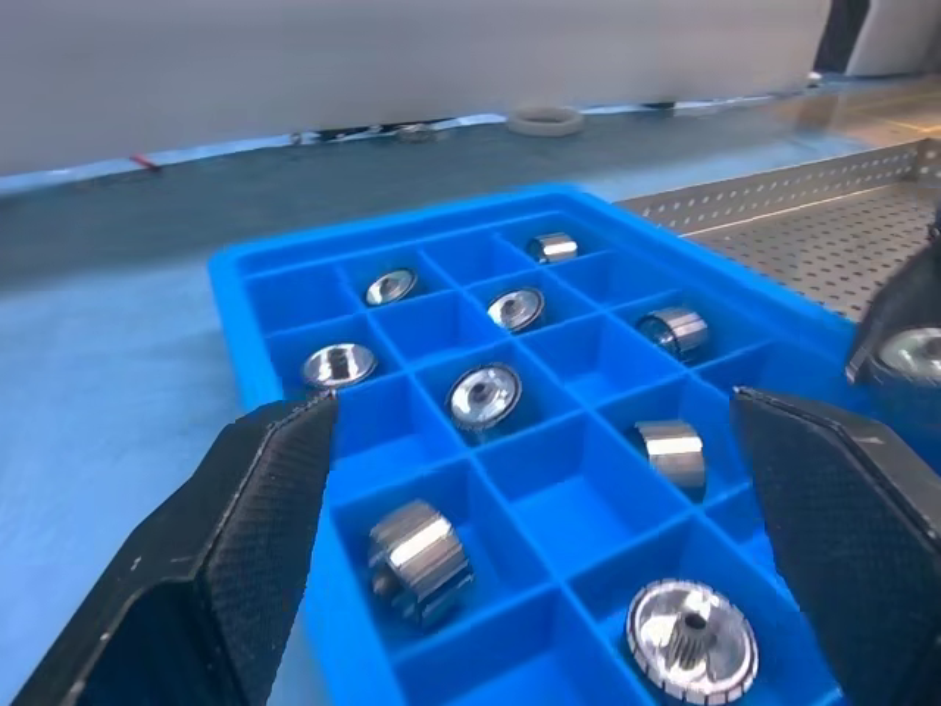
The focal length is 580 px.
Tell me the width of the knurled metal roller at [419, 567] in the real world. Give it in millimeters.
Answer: 35mm
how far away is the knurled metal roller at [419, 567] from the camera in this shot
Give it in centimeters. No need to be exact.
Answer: 17cm
